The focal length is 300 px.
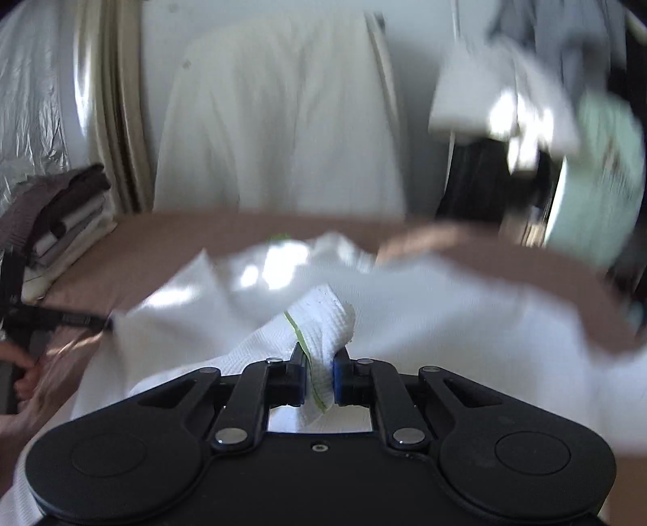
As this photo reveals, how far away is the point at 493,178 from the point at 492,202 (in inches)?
3.28

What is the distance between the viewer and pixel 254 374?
89 millimetres

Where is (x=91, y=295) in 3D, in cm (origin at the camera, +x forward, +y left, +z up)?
(42.9, 40.7, -3.0)

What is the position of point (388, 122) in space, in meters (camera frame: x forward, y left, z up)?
(0.744, -0.190, 0.429)

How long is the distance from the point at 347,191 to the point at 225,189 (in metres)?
0.371

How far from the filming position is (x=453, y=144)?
0.829 metres

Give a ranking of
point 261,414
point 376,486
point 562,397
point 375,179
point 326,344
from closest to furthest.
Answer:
point 376,486 → point 261,414 → point 326,344 → point 562,397 → point 375,179

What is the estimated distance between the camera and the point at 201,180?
886 millimetres

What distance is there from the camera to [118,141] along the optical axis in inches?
41.81

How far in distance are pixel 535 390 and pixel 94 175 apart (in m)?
0.864

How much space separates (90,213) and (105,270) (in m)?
0.182

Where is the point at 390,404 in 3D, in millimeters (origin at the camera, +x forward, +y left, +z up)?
(70, -18, -31)

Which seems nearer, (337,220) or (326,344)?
(326,344)

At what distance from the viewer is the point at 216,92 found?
749 millimetres

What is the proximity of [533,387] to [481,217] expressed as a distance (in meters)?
0.773

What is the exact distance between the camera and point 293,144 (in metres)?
0.797

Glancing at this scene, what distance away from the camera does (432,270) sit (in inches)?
15.42

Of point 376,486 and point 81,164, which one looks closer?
point 376,486

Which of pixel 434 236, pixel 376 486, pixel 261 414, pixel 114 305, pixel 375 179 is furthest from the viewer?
pixel 375 179

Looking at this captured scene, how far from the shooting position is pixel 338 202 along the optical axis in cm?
83.3

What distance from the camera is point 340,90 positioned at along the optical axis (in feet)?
2.380

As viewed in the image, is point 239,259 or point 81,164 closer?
point 239,259

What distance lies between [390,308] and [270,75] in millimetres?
754
